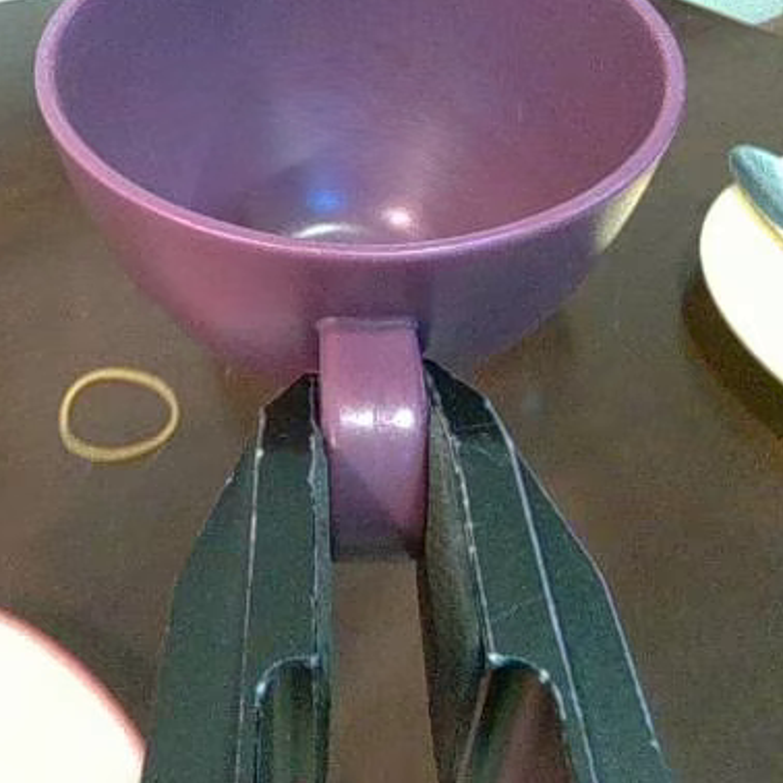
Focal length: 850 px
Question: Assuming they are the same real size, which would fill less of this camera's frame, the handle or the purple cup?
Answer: the purple cup

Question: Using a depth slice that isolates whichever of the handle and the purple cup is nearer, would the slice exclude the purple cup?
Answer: yes

